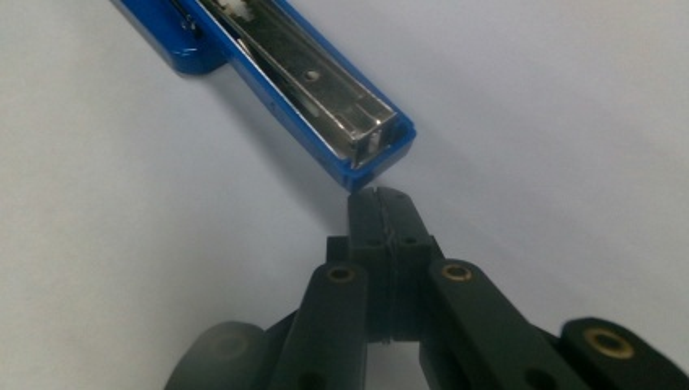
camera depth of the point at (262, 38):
103mm
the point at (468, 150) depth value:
131mm
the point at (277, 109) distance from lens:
101mm
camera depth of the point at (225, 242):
115mm
